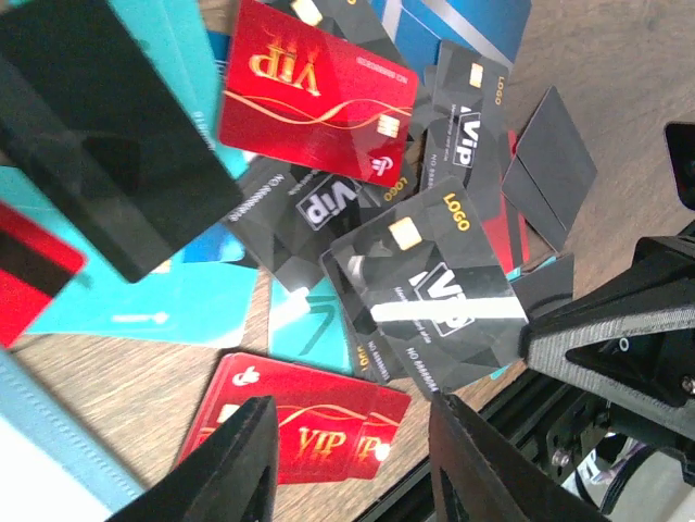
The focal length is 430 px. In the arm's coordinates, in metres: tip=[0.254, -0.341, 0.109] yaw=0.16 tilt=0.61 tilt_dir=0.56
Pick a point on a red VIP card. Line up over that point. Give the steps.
Red VIP card: pixel (312, 100)
Going straight down, the gripper lands at: (223, 308)
Offset right in the image ≈ 0.040 m
Offset up in the image ≈ 0.084 m
Image right, in the arm's axes = (cos(yaw), sin(yaw)) = (cos(0.16), sin(0.16)) = (0.987, 0.159)
Image up, in the arm's axes = (-sin(yaw), cos(yaw)) = (-0.159, 0.987)
Move = offset right × image right + offset up × image up = 0.040 × (0.987, 0.159) + 0.084 × (-0.159, 0.987) = (0.026, 0.089) m
Target = tip + move = (0.254, -0.341) + (0.026, 0.089) = (0.280, -0.252) m
Length of the move = √(0.026² + 0.089²) = 0.093 m
Lined up to begin with (within 0.02 m)? 0.093 ≥ 0.02, so no
